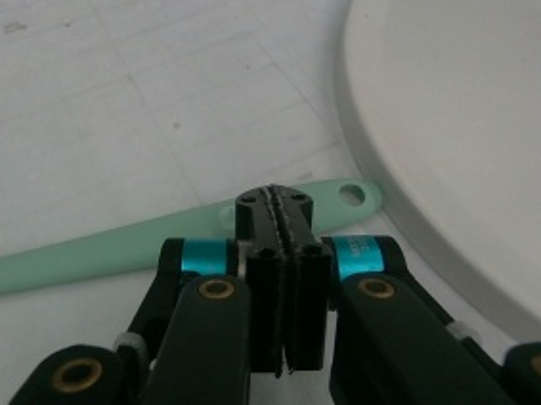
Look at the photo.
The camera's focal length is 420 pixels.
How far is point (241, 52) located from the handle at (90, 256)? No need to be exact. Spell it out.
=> Ninety millimetres
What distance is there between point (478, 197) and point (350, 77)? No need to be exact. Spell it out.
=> Fifty-two millimetres
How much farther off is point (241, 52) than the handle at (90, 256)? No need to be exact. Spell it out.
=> Forty-seven millimetres
